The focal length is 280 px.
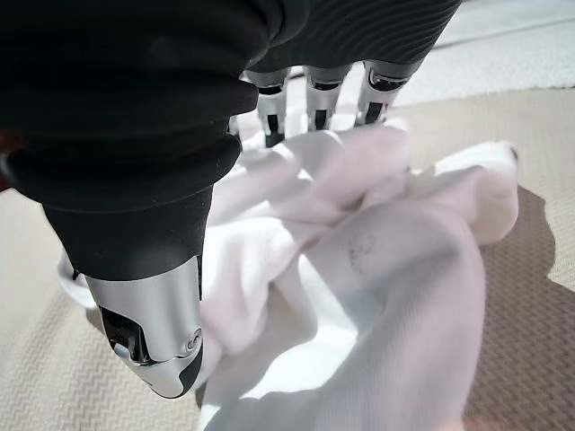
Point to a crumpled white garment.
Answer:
(386, 268)

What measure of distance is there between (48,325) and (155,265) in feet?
0.56

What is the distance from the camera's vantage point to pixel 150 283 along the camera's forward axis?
6.5 cm

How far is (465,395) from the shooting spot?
0.302 ft

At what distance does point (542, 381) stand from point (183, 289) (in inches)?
5.45

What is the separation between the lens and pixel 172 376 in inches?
3.19

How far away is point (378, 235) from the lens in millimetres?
113

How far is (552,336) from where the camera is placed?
115 mm

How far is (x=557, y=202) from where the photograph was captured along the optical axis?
0.497ft

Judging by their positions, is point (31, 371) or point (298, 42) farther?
point (31, 371)

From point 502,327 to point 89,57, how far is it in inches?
6.46

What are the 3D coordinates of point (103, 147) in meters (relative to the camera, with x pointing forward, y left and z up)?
(0.050, 0.030, 0.014)

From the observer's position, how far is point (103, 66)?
1.70 inches

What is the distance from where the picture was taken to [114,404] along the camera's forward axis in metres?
0.14

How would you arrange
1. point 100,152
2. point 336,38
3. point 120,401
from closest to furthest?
point 100,152 < point 336,38 < point 120,401

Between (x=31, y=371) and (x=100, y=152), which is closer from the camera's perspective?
(x=100, y=152)

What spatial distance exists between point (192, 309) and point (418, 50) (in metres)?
0.11

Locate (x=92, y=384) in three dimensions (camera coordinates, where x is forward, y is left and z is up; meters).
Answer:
(0.144, 0.092, -0.079)
